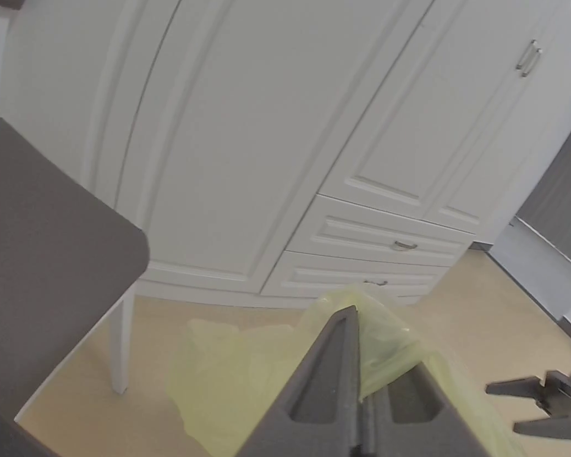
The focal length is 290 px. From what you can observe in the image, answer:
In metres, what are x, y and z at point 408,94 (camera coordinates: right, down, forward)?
(0.260, -0.286, 0.528)

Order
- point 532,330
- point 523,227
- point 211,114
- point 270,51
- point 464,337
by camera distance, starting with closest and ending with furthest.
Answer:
point 270,51, point 211,114, point 464,337, point 532,330, point 523,227

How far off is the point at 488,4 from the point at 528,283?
266.5 centimetres

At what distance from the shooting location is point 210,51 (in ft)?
1.34

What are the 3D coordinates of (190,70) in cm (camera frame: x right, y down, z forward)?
(-16.8, -24.6, 42.3)

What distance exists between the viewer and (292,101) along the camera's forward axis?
0.49 m

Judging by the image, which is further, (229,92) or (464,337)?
(464,337)

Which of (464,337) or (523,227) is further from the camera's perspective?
(523,227)

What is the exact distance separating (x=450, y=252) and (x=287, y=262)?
2.201 feet

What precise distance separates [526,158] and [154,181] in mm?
1170

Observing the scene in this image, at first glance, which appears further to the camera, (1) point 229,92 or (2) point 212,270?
(2) point 212,270

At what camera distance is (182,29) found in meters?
0.38

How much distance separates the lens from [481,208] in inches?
35.05

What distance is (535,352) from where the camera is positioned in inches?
47.80

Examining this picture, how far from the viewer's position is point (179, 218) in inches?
24.25

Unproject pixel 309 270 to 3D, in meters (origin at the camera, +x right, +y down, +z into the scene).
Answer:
(0.066, 0.123, 0.837)

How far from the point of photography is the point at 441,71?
0.50 meters

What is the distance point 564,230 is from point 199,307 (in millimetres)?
6817

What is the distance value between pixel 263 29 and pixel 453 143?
563mm

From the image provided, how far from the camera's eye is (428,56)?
1.549ft

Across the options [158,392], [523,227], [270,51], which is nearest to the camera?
[270,51]

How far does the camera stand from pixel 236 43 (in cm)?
40.7

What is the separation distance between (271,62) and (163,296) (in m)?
0.65
